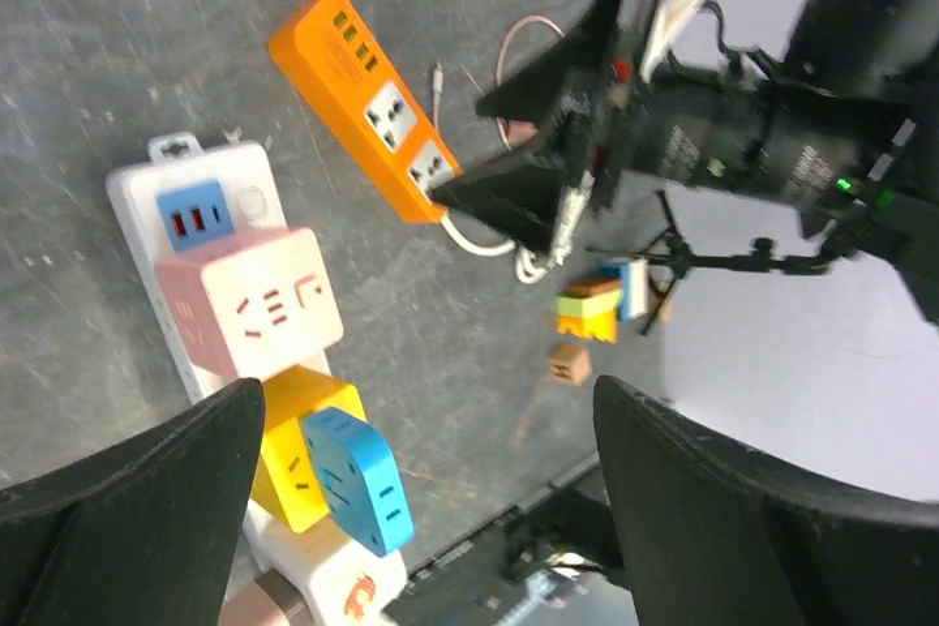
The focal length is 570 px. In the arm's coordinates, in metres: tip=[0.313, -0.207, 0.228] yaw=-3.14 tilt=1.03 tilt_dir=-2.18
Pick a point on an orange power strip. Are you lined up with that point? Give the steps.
Orange power strip: pixel (326, 52)
Going straight down, the gripper lands at: (209, 334)
Error right in the picture ≈ 0.092 m
Error up in the picture ≈ 0.153 m
Picture right, in the arm's axes = (cos(yaw), sin(yaw)) = (cos(-3.14), sin(-3.14)) = (-1.000, -0.002)
Picture up, in the arm's axes = (-sin(yaw), cos(yaw)) = (0.002, -1.000)
Move = error right × picture right + error up × picture up = 0.092 × (-1.000, -0.002) + 0.153 × (0.002, -1.000) = (-0.092, -0.153) m
Goal = tip + move = (0.313, -0.207) + (-0.092, -0.153) = (0.221, -0.360) m
Length of the move = √((-0.092)² + (-0.153)²) = 0.179 m
Lined up (within 0.02 m)? 0.179 ≥ 0.02, so no
